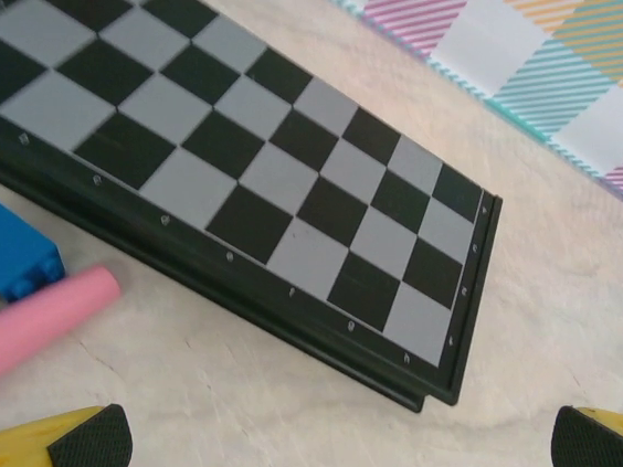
Name the horizontal direction in the image that the blue block located at [18, 259] should be moved to align with the gripper.
(A) left (B) right
Answer: (B)
are the fingers sitting to the right of the pink cylinder located at [45, 320]?
(A) Yes (B) No
Answer: (A)
